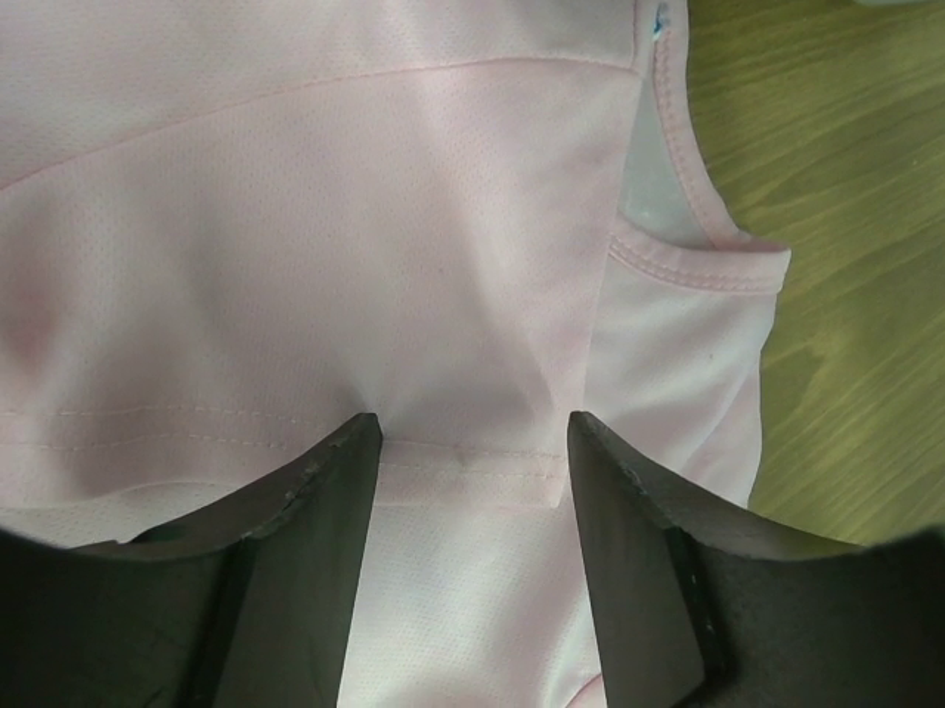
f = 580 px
* **tool tip to the pink t-shirt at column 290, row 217 along axis:** 3.2 cm
* **required lateral move for the pink t-shirt:** left
